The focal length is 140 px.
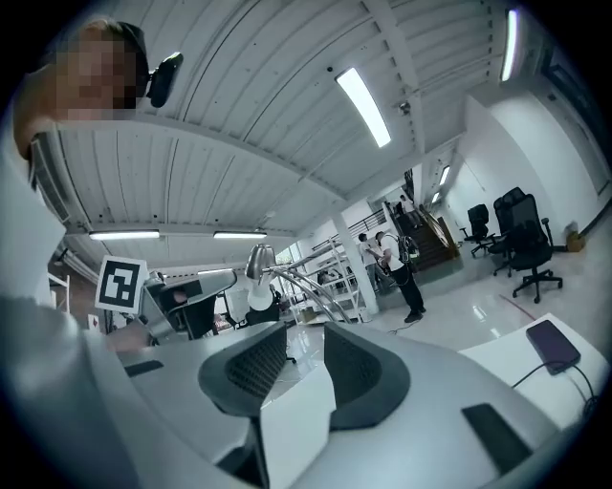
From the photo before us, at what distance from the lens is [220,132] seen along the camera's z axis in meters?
1.236

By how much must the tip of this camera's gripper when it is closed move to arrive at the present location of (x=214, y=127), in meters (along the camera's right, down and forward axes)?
(-0.958, -1.417, 1.050)

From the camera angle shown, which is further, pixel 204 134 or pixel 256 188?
pixel 256 188

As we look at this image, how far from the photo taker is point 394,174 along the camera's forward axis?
2.636 m

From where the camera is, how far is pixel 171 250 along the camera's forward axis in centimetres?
293.2

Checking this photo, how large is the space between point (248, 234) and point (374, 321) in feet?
10.310

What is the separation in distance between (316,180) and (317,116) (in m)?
1.148

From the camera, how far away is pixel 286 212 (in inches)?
131.90

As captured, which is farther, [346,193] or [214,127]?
[346,193]

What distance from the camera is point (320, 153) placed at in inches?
79.34

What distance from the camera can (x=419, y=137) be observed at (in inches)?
71.05

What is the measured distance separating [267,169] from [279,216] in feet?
4.829

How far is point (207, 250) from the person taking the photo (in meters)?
3.681

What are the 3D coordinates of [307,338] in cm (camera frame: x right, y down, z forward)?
(11.4, 195.4, 294.3)

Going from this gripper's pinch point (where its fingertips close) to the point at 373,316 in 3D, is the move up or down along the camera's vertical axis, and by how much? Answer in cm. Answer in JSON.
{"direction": "down", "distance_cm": 135.8}

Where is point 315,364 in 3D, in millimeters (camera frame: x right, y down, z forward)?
(192, 1704, 1846)

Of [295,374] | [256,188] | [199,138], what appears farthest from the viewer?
[256,188]

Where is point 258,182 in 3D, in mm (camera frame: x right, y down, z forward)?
(-724, -1132, 2215)

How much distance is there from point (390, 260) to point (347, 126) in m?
2.080

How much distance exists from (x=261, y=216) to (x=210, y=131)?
2091mm

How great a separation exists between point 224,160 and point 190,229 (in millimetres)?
1621

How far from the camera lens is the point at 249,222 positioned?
10.517 ft

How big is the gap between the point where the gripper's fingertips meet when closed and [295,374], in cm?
234.3

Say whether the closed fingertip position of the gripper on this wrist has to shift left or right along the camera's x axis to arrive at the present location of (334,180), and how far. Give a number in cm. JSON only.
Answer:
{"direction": "right", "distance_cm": 65.8}

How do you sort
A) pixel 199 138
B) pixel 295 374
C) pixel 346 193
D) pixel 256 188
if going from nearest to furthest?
pixel 199 138, pixel 295 374, pixel 256 188, pixel 346 193

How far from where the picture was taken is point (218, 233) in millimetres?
2519
